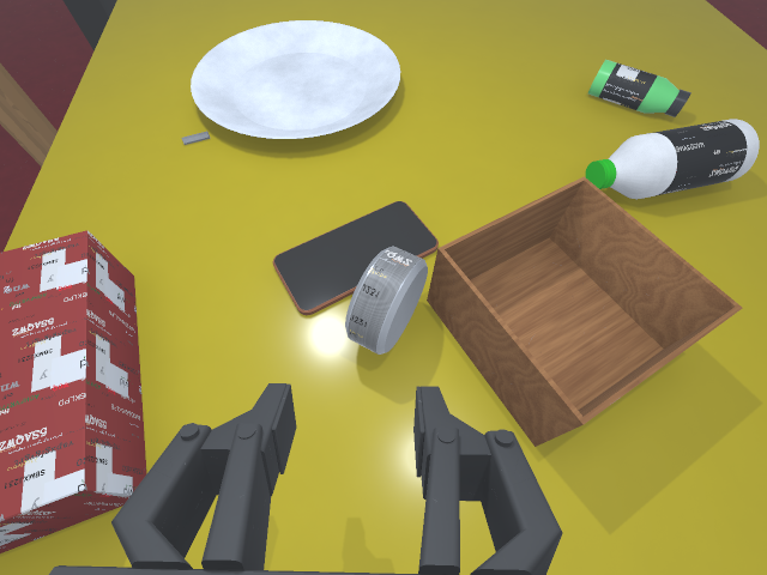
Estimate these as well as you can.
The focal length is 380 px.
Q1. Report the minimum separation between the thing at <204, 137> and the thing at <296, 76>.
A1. 2.0 centimetres

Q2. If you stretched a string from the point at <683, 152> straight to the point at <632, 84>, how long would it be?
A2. 16.6 centimetres

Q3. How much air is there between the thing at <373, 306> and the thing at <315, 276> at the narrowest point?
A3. 1.6 centimetres

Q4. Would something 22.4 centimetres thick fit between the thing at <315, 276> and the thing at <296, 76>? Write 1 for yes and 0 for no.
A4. 0

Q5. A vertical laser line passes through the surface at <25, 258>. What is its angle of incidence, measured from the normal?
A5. 0 deg

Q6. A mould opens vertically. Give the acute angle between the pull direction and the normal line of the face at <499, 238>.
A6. 90 deg

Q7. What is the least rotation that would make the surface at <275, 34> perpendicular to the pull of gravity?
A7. 28 deg

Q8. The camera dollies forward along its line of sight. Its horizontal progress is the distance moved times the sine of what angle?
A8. 31 deg

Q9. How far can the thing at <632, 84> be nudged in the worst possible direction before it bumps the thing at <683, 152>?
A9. 5.8 centimetres

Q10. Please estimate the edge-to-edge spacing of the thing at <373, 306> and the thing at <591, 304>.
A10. 0.4 centimetres

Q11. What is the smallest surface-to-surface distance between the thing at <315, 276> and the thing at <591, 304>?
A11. 4.2 centimetres

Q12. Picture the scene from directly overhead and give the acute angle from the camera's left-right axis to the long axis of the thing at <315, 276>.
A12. 31 deg

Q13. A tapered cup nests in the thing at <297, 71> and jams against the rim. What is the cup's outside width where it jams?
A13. 27.0 centimetres

